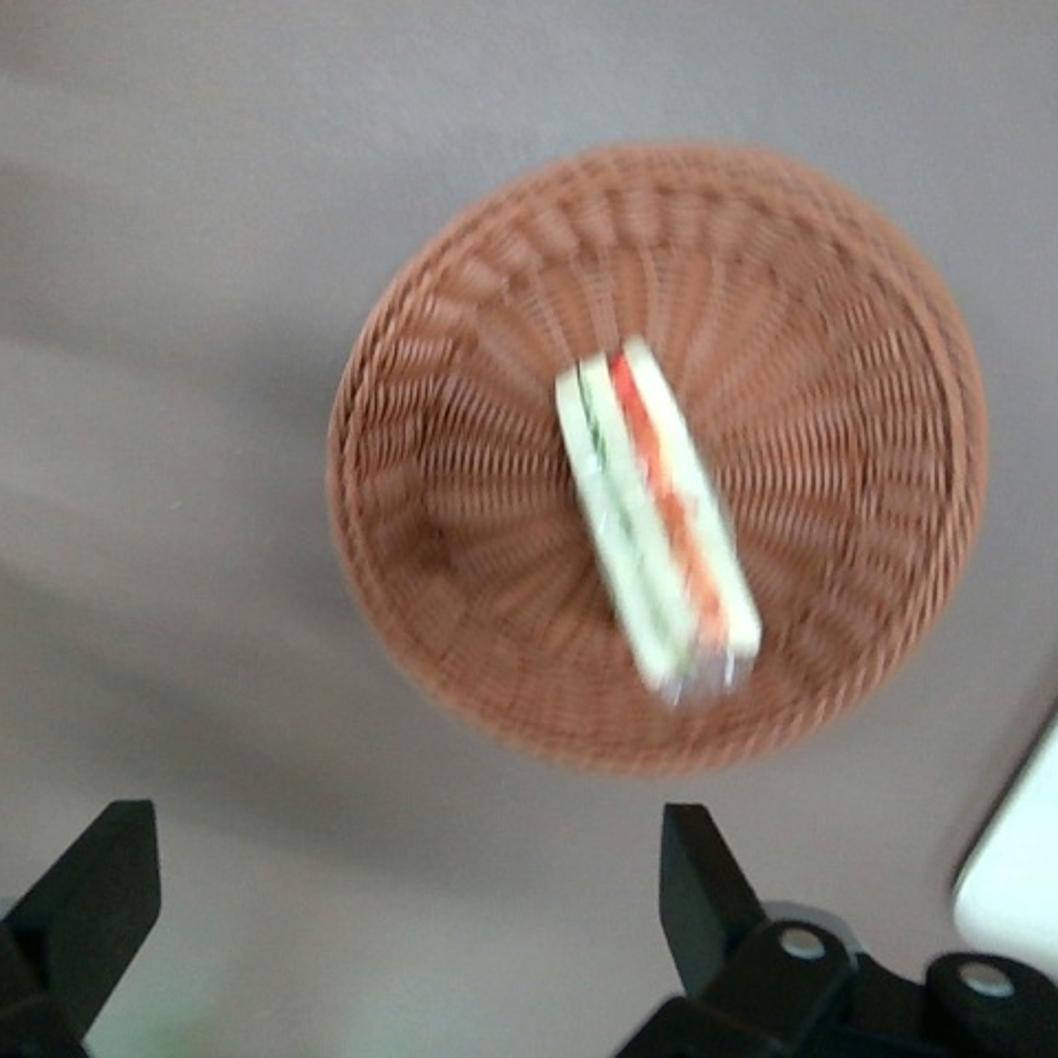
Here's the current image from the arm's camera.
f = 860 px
Input: Suppose the basket @ (408, 552) and the sandwich @ (657, 519) traded containers that were each made to measure. Which would end up with spare room, the sandwich @ (657, 519) or the basket @ (408, 552)?
Output: the sandwich
Input: Is it a mistake to think the sandwich @ (657, 519) is smaller in real life than the basket @ (408, 552)?
Output: no
